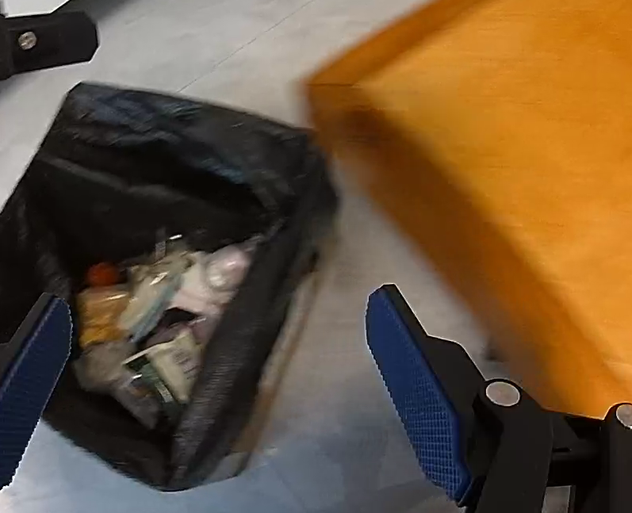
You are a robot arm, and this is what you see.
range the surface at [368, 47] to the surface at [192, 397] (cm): 29
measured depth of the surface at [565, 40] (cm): 16
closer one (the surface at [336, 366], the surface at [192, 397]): surface at [192, 397]
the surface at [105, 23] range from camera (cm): 82
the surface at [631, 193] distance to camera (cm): 13
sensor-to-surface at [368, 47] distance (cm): 16
